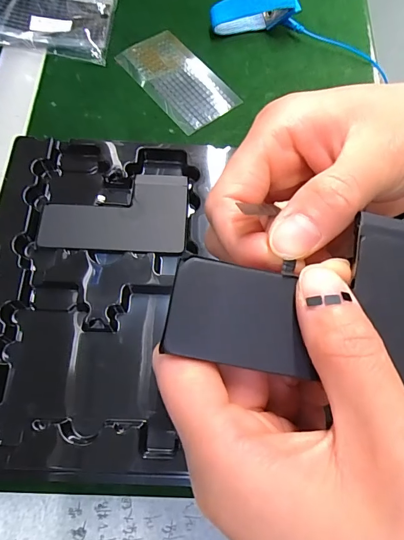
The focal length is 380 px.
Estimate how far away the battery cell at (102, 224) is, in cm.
25.6
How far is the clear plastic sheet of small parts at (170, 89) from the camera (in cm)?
33.0
